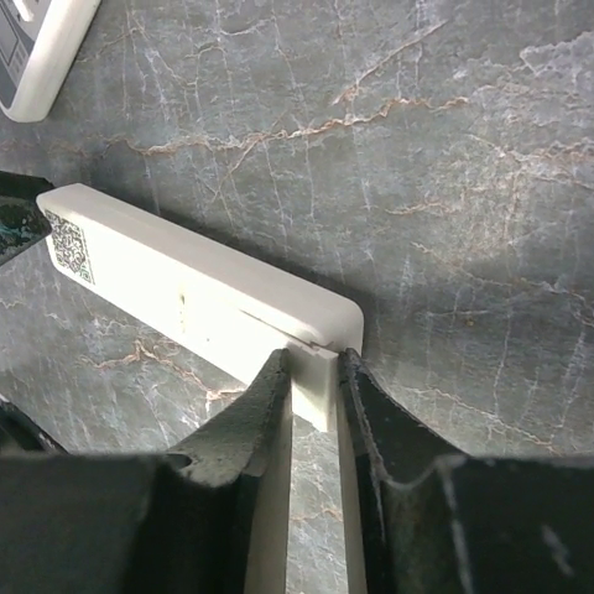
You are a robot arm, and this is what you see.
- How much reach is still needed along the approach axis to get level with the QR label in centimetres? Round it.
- About 7 centimeters
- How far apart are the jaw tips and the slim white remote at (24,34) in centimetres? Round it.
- About 17 centimeters
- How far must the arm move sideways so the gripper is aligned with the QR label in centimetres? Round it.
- Left: 10 centimeters
